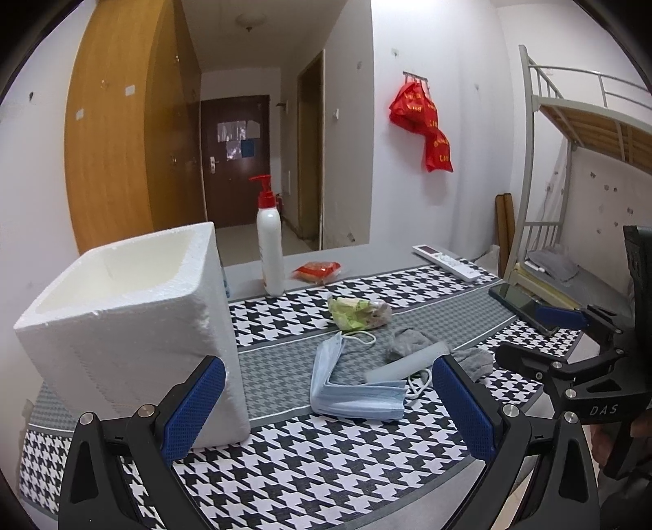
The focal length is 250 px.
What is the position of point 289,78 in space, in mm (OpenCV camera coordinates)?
(-503, -2680, 2428)

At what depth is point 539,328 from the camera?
0.308 metres

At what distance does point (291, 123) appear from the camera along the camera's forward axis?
262.2 centimetres

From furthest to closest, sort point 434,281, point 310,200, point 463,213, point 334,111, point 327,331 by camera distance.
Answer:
point 310,200 > point 463,213 > point 334,111 > point 434,281 > point 327,331

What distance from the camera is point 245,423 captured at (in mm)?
187

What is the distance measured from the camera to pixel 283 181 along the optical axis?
3461 millimetres

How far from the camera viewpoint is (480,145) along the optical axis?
58.74 inches

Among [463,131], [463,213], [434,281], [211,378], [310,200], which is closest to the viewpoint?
[211,378]

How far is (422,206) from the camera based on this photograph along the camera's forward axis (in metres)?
1.556

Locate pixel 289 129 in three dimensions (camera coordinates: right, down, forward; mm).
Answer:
(-492, -1974, 2740)

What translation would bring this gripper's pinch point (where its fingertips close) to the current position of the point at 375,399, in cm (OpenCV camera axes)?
(4.5, 7.4, 8.5)

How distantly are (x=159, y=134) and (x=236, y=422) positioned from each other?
172.9 centimetres

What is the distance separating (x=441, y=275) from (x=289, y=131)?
3071 millimetres

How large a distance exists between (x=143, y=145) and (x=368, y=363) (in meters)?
1.430

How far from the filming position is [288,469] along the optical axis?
0.171 m

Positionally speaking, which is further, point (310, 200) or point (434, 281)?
point (310, 200)

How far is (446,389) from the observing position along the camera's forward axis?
0.092 meters

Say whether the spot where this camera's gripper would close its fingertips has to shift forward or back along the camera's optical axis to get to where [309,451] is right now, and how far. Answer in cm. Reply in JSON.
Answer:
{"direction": "forward", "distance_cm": 5.7}

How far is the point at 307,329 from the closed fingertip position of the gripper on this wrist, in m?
0.219

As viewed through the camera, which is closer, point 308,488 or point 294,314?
point 308,488

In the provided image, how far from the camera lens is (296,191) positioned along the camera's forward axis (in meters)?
2.874

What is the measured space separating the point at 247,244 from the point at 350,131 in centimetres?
189.2

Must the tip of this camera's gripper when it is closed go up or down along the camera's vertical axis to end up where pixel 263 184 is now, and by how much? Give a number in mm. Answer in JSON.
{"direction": "up", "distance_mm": 189}

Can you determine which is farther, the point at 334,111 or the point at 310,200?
the point at 310,200

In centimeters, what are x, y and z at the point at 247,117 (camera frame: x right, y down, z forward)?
(-118.3, -243.5, 294.2)

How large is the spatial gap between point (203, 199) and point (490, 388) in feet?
12.484

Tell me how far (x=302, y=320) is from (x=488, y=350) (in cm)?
27.6
